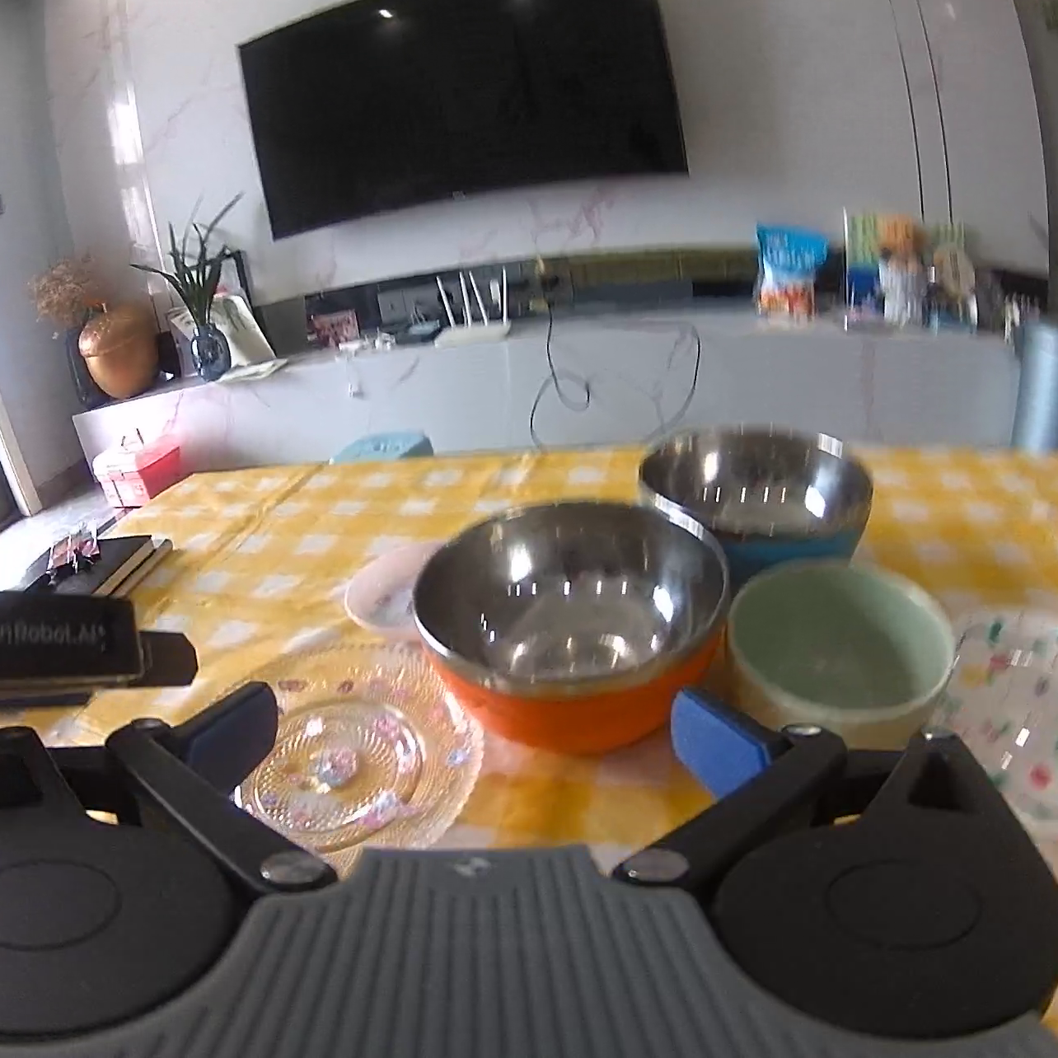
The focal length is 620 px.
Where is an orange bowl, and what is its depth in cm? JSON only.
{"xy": [569, 630], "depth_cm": 26.8}
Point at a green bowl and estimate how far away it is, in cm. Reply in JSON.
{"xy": [837, 647], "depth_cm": 24.1}
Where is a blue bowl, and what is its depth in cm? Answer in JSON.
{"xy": [759, 490], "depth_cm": 32.5}
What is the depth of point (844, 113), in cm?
111.2
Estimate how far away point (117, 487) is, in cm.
178.6
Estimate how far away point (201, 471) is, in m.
1.93
